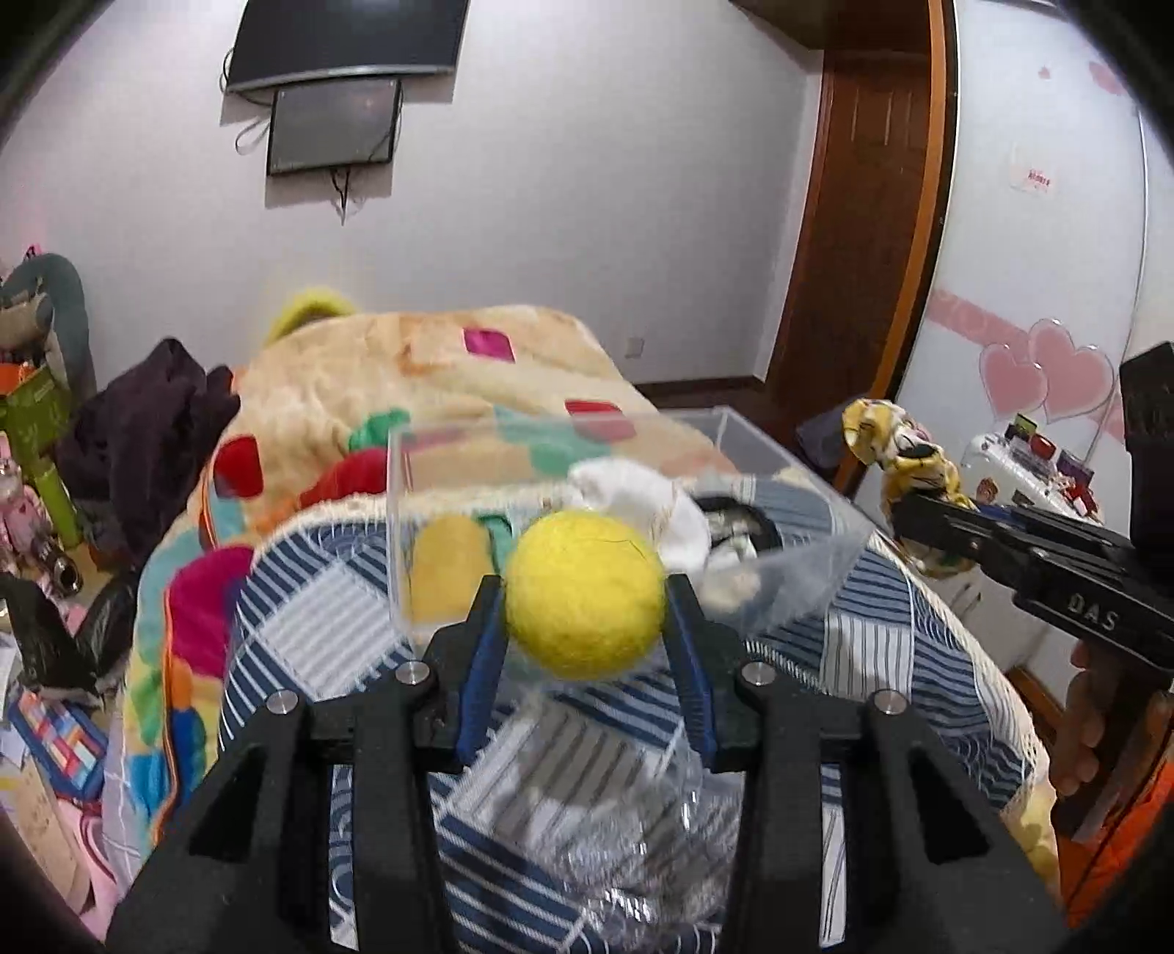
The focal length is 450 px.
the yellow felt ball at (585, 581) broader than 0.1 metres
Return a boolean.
false
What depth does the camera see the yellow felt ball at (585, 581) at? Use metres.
0.109
